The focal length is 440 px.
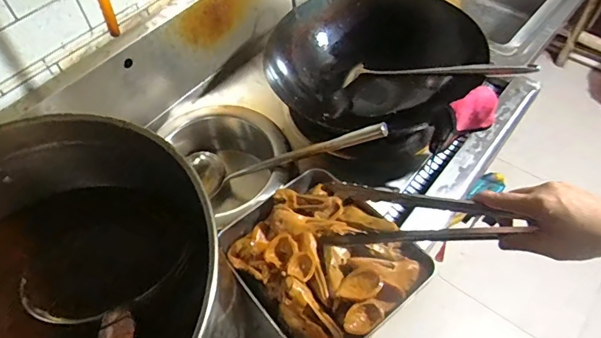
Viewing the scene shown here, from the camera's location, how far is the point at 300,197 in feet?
2.478

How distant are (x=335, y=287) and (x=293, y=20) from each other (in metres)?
0.608

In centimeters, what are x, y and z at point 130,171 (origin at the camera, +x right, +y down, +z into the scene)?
(-26.0, 0.3, 68.0)

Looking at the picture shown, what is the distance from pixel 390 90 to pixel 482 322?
2.936 feet

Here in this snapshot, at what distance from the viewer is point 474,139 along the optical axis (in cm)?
87.5

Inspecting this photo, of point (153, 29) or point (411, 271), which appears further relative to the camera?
point (153, 29)

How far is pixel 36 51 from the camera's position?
0.725 meters

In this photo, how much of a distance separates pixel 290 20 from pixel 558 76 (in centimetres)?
145.1

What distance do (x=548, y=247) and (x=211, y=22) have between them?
758 millimetres

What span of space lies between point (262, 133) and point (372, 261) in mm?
381

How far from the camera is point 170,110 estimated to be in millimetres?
966

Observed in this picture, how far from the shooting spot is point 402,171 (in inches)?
34.32

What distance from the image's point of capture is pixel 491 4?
4.791 ft

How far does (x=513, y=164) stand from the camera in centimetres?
171.2

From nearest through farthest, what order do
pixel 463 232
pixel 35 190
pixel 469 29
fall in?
1. pixel 463 232
2. pixel 35 190
3. pixel 469 29

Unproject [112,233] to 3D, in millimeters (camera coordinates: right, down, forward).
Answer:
(-298, 102, 705)

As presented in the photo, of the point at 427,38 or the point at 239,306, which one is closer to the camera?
the point at 239,306

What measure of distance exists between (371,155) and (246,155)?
0.278m

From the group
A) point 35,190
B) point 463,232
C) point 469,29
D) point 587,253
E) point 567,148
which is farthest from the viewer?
point 567,148

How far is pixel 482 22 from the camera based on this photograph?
1.408 m

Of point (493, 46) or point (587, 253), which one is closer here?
point (587, 253)

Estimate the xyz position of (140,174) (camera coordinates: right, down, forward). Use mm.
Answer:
(-247, 9, 685)

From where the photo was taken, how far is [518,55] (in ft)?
3.295
